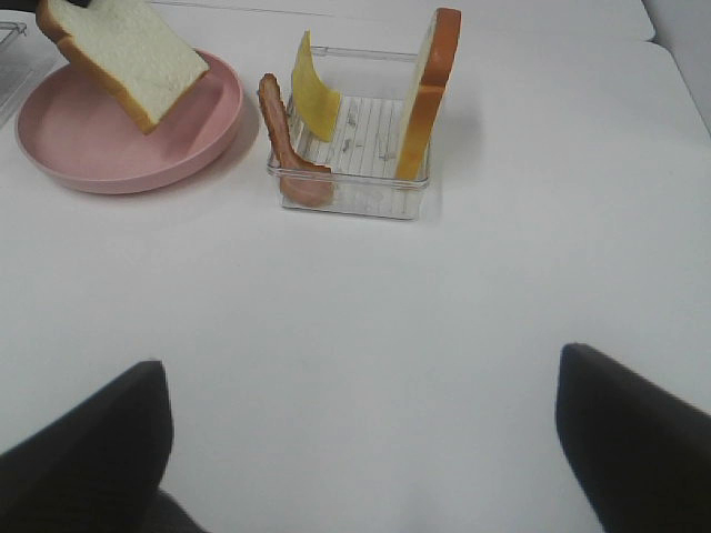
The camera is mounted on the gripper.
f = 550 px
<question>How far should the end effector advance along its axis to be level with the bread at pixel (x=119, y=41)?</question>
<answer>15.6 inches</answer>
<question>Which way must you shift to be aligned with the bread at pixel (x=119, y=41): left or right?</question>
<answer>Left</answer>
